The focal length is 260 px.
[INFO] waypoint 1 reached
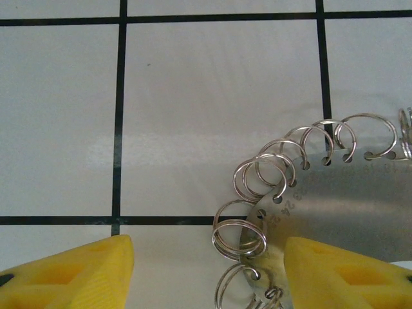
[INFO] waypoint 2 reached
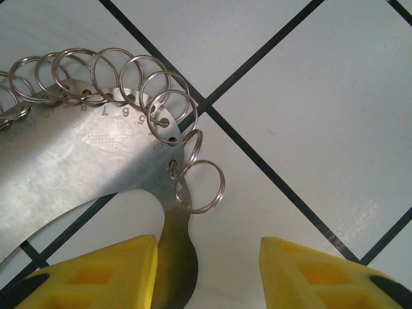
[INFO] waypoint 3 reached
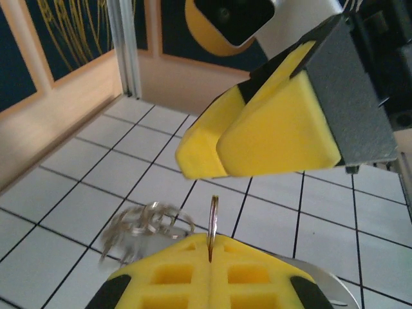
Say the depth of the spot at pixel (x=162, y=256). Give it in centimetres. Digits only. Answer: 7.5
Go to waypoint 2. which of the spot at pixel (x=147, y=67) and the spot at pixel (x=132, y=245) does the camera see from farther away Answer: spot at pixel (x=147, y=67)
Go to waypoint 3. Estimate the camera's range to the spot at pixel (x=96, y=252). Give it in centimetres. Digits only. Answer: 38.3
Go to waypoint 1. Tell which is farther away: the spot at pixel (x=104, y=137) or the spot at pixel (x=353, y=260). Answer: spot at pixel (x=104, y=137)
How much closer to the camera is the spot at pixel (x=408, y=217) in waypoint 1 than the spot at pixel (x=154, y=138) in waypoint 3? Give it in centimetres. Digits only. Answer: 47.2
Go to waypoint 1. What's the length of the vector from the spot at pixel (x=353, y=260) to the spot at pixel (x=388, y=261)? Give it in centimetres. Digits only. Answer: 5.7
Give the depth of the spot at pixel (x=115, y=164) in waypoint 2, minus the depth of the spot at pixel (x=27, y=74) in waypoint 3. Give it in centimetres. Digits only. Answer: -34.6
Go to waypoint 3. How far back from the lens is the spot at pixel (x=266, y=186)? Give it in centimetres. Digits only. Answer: 50.3
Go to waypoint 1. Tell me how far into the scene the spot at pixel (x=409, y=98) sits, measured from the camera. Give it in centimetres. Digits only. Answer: 12.0
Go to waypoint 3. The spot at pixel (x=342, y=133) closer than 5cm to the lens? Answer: Nope.
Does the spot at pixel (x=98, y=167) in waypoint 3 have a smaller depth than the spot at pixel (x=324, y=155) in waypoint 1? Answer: Nope.
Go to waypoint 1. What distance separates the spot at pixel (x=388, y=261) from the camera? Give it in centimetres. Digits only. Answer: 11.1
